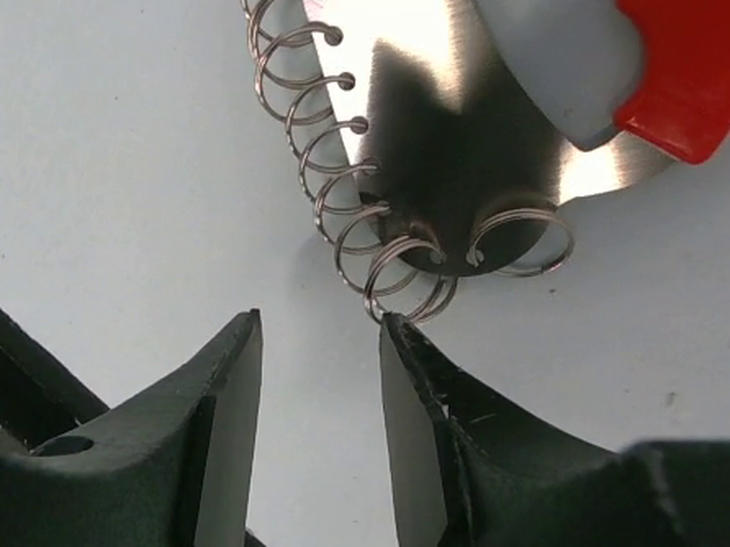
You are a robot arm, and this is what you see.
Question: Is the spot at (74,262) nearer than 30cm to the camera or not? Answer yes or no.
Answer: Yes

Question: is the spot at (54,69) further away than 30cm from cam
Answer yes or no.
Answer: No

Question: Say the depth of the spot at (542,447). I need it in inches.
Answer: Approx. 2.9in

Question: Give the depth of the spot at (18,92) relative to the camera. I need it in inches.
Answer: Approx. 6.4in

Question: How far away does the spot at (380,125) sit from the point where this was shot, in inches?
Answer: Approx. 5.7in

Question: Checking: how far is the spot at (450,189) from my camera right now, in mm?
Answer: Approx. 149mm

